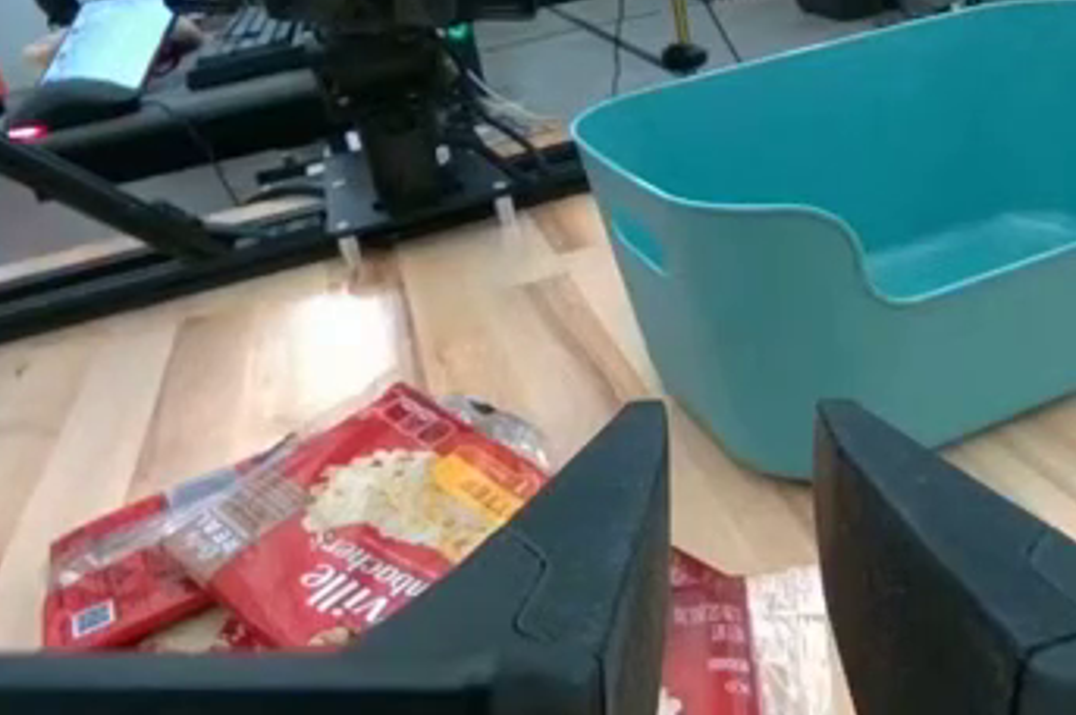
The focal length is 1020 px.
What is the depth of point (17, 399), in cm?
56.6
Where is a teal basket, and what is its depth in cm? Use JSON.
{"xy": [936, 227], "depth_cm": 55.3}
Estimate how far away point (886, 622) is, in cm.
8.3
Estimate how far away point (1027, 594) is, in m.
0.065
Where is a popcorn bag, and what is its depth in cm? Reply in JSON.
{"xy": [330, 537], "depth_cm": 33.5}
